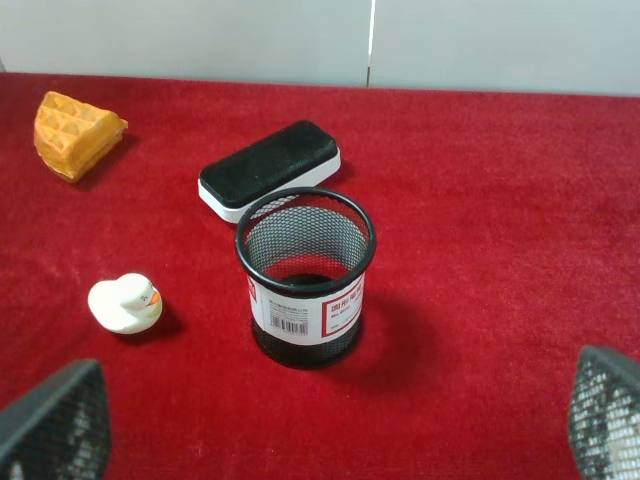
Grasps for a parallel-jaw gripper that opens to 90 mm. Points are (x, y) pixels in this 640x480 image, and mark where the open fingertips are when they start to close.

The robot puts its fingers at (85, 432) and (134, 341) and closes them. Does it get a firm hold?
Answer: No

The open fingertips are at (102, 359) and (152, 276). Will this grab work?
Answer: Yes

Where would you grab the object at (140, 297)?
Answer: [[102, 362], [150, 273]]

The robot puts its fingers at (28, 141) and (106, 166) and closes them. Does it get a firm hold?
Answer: Yes

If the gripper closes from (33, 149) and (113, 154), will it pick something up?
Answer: Yes

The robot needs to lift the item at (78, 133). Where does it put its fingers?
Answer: [[31, 142], [121, 151]]

